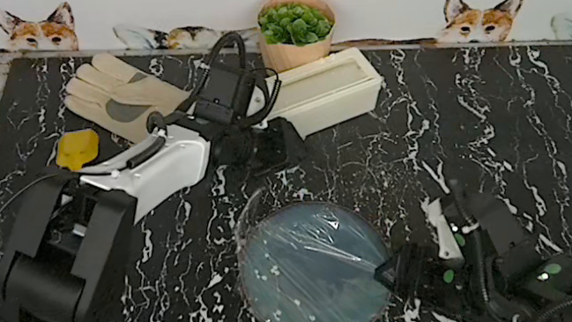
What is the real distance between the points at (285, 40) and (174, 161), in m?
0.46
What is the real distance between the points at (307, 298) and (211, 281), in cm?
14.3
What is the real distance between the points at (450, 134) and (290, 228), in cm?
34.3
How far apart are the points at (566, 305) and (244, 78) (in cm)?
43.2
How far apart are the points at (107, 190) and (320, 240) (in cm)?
47.1
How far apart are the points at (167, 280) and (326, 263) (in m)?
0.23
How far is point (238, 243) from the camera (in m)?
0.97
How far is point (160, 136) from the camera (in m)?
0.71
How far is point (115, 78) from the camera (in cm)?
119.0
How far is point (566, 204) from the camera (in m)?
1.02
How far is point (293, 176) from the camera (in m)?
1.06
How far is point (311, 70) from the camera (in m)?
1.11
